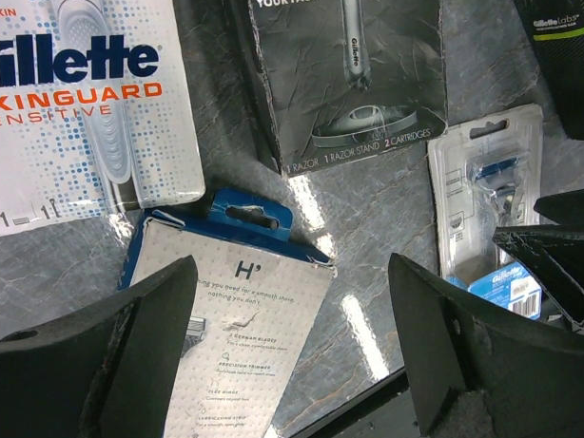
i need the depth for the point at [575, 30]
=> That's 22.6cm.
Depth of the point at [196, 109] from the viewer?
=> Roughly 20.8cm from the viewpoint.
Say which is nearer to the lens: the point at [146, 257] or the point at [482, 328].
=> The point at [482, 328], it seems.
